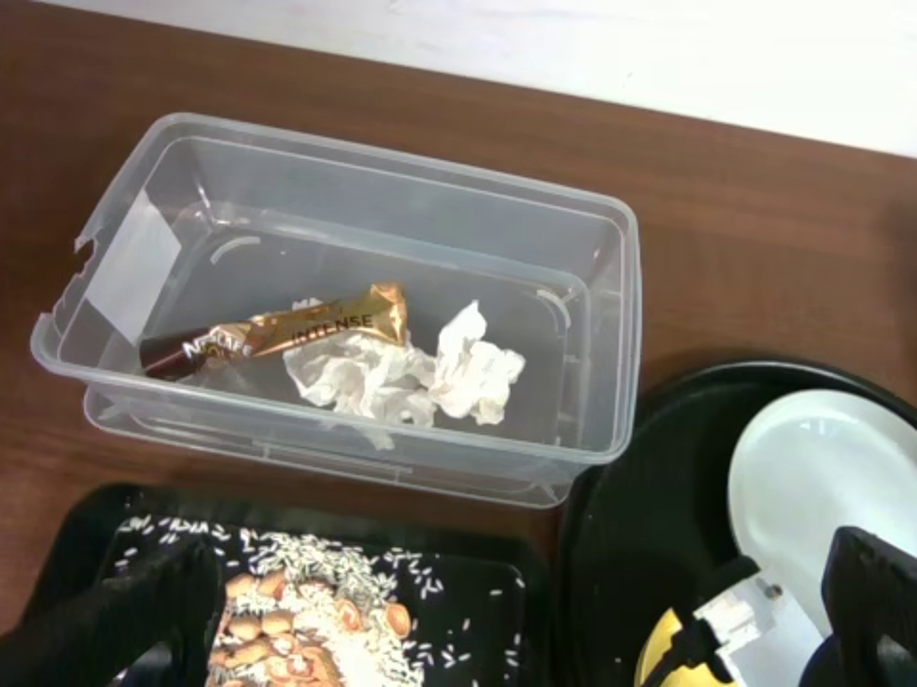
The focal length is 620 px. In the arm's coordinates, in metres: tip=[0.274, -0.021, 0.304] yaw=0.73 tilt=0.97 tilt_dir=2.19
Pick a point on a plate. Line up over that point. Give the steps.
Plate: at (835, 466)
Where the gripper would land: (438, 654)
Offset right in the picture: about 0.287 m
Offset up in the picture: about 0.131 m
Picture right, in the arm's axes = (cos(yaw), sin(yaw)) = (cos(0.73), sin(0.73)) = (0.745, 0.667)
Picture up, in the arm's axes = (-sin(yaw), cos(yaw)) = (-0.667, 0.745)
Move = offset right * picture right + offset up * picture up = 0.287 * (0.745, 0.667) + 0.131 * (-0.667, 0.745) = (0.126, 0.289) m
New position = tip + move = (0.274, -0.021) + (0.126, 0.289) = (0.400, 0.268) m
Length of the move = sqrt(0.126^2 + 0.289^2) = 0.315 m
Lined up already (within 0.02 m)? 0.315 >= 0.02, so no
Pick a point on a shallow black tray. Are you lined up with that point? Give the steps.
Shallow black tray: at (648, 541)
Where the gripper would land: (438, 654)
Offset right in the picture: about 0.136 m
Offset up in the picture: about 0.072 m
Picture right, in the arm's axes = (cos(yaw), sin(yaw)) = (cos(0.73), sin(0.73)) = (0.745, 0.667)
Picture up, in the arm's axes = (-sin(yaw), cos(yaw)) = (-0.667, 0.745)
Move = offset right * picture right + offset up * picture up = 0.136 * (0.745, 0.667) + 0.072 * (-0.667, 0.745) = (0.053, 0.144) m
New position = tip + move = (0.274, -0.021) + (0.053, 0.144) = (0.327, 0.123) m
Length of the move = sqrt(0.053^2 + 0.144^2) = 0.153 m
Lined up (within 0.02 m)? 0.153 >= 0.02, so no
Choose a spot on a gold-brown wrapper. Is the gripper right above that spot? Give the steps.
Gold-brown wrapper: at (274, 333)
Where the gripper would land: (438, 654)
Offset right in the picture: about -0.123 m
Offset up in the picture: about 0.187 m
Picture right, in the arm's axes = (cos(yaw), sin(yaw)) = (cos(0.73), sin(0.73)) = (0.745, 0.667)
Picture up, in the arm's axes = (-sin(yaw), cos(yaw)) = (-0.667, 0.745)
Move = offset right * picture right + offset up * picture up = -0.123 * (0.745, 0.667) + 0.187 * (-0.667, 0.745) = (-0.216, 0.057) m
New position = tip + move = (0.274, -0.021) + (-0.216, 0.057) = (0.058, 0.036) m
Length of the move = sqrt((-0.216)^2 + 0.057^2) = 0.223 m
Lined up (within 0.02 m)? 0.223 >= 0.02, so no
